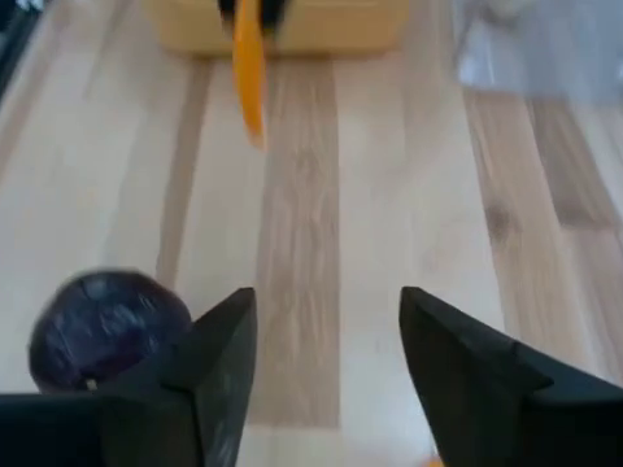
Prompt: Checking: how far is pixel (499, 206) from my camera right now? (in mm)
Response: 260 millimeters.

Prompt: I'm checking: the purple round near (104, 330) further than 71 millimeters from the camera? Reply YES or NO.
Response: YES.

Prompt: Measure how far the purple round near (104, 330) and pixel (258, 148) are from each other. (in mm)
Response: 153 millimeters.

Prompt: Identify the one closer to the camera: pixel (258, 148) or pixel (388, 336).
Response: Pixel (388, 336).

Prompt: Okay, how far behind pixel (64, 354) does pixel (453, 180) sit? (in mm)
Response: 112 millimeters.

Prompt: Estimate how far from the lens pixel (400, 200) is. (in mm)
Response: 259 millimeters.

